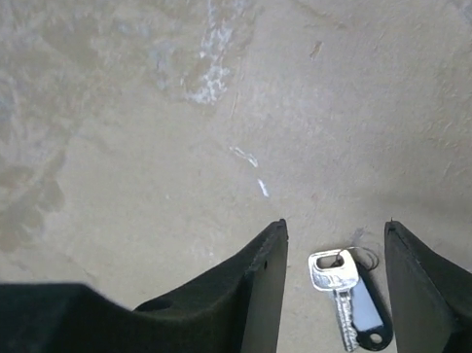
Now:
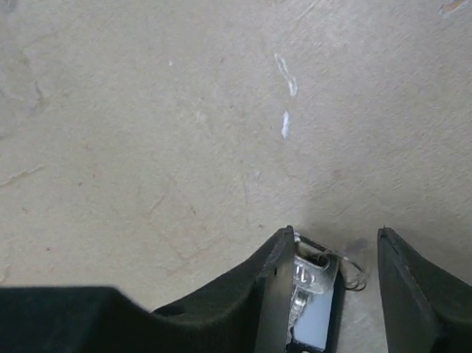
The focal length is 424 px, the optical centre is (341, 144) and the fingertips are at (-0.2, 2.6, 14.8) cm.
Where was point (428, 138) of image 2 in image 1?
[354, 137]
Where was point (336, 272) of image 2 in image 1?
[354, 263]
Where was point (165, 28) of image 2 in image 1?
[151, 176]
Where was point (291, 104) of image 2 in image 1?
[259, 172]
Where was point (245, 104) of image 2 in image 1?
[230, 191]
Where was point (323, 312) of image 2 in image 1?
[367, 299]
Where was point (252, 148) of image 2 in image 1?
[251, 216]
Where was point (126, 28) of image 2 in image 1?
[125, 192]
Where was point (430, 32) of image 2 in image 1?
[313, 74]
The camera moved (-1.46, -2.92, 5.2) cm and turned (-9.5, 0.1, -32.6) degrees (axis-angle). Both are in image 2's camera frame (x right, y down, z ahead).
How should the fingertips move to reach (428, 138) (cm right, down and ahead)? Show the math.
In image 1: (354, 137)
Lens distortion: small
Corrected for the turn = (354, 137) rotated by (9.5, -0.1, 32.6) degrees = (375, 78)
Shift in y = 78 − 138 = -60 px
Pixels from centre = 78 − 144 = -66 px
Depth = (focal length × move down − pixels from centre × move ahead) ÷ shift = (424 × (-2.92) − (-66) × 5.2) ÷ (-60) = (-1238.08 − (-343.2)) ÷ (-60) = -894.88 ÷ (-60) = 14.9 cm
Right of the camera = (x − centre x) × depth ÷ focal length = (428 − 341) × 14.9 ÷ 424 = 3.1 cm
Down from the camera = (y − centre y) × depth ÷ focal length = (138 − 144) × 14.9 ÷ 424 = -0.2 cm
From the fingertips = (right, down, depth) − fingertips = (3.1, -0.2, 14.9) − (-0.2, 2.6, 14.8) = (3.3, -2.8, 0.1) cm
Is that point where the fingertips would close? no
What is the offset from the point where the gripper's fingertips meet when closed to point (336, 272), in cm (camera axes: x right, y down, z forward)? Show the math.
In image 1: (354, 263)
Lens distortion: small
Corrected for the turn = (354, 263) rotated by (9.5, -0.1, 32.6) degrees = (308, 182)
Shift in y = 182 − 272 = -90 px
Pixels from centre = 182 − 144 = 38 px
Depth = (focal length × move down − pixels from centre × move ahead) ÷ shift = (424 × (-2.92) − 38 × 5.2) ÷ (-90) = (-1238.08 − 197.6) ÷ (-90) = -1435.68 ÷ (-90) = 16.0 cm
Right of the camera = (x − centre x) × depth ÷ focal length = (336 − 341) × 16.0 ÷ 424 = -0.2 cm
Down from the camera = (y − centre y) × depth ÷ focal length = (272 − 144) × 16.0 ÷ 424 = 4.8 cm
From the fingertips = (right, down, depth) − fingertips = (-0.2, 4.8, 16.0) − (-0.2, 2.6, 14.8) = (0.0, 2.2, 1.2) cm
Is that point where the fingertips would close? no
